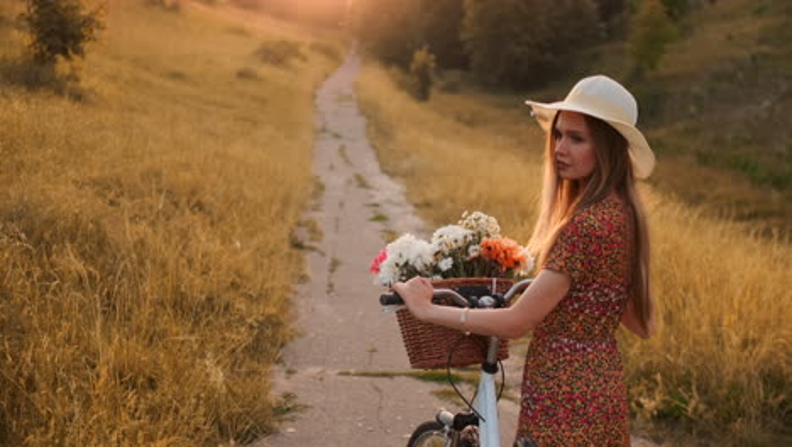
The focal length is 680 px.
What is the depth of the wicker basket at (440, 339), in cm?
223.3
